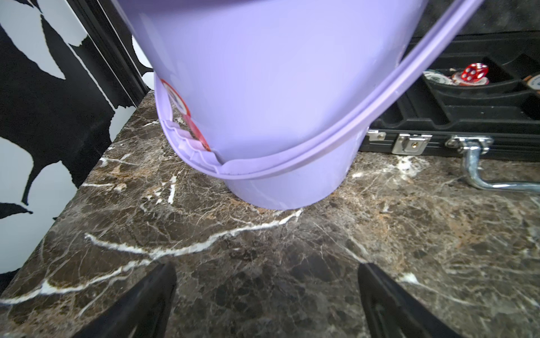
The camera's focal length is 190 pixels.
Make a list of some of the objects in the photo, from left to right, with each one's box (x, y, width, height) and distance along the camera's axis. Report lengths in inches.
- purple plastic bucket: [116, 0, 366, 210]; 3.4 in
- poker chip: [423, 69, 32, 16]; 11.2 in
- poker chip: [452, 73, 37, 13]; 10.7 in
- red dice: [461, 63, 28, 20]; 10.1 in

